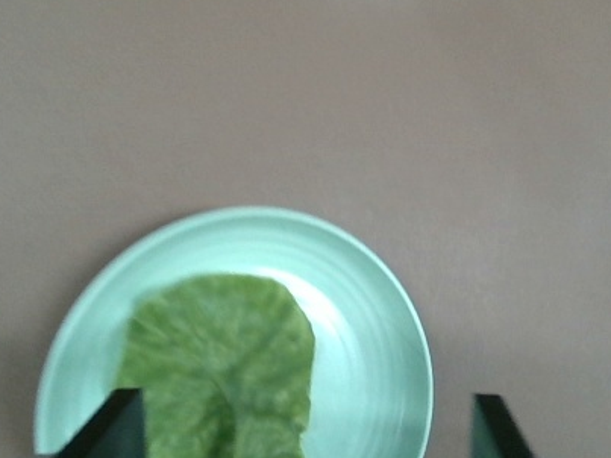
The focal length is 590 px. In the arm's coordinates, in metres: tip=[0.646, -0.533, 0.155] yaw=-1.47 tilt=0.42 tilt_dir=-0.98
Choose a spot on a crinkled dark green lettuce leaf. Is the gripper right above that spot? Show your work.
Crinkled dark green lettuce leaf: at (217, 355)
Spot straight below the gripper: (221, 353)
Error right in the picture: about -0.002 m
Error up in the picture: about -0.002 m
Picture right, in the arm's axes = (cos(yaw), sin(yaw)) = (cos(-1.47), sin(-1.47)) = (0.101, -0.995)
Picture up, in the arm's axes = (-sin(yaw), cos(yaw)) = (0.995, 0.101)
Move = error right * picture right + error up * picture up = -0.002 * (0.101, -0.995) + (-0.002) * (0.995, 0.101) = (-0.002, 0.002) m
Target = tip + move = (0.646, -0.533) + (-0.002, 0.002) = (0.644, -0.531) m
Distance to move = sqrt((-0.002)^2 + 0.002^2) = 0.003 m
Lined up (within 0.02 m)? 0.003 < 0.02, so yes
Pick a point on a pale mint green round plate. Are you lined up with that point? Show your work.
Pale mint green round plate: at (366, 437)
Spot straight below the gripper: (221, 353)
Error right in the picture: about 0.079 m
Error up in the picture: about -0.052 m
Picture right, in the arm's axes = (cos(yaw), sin(yaw)) = (cos(-1.47), sin(-1.47)) = (0.101, -0.995)
Picture up, in the arm's axes = (-sin(yaw), cos(yaw)) = (0.995, 0.101)
Move = error right * picture right + error up * picture up = 0.079 * (0.101, -0.995) + (-0.052) * (0.995, 0.101) = (-0.044, -0.084) m
Target = tip + move = (0.646, -0.533) + (-0.044, -0.084) = (0.602, -0.617) m
Distance to move = sqrt((-0.044)^2 + (-0.084)^2) = 0.095 m
Lined up (within 0.02 m)? 0.095 >= 0.02, so no
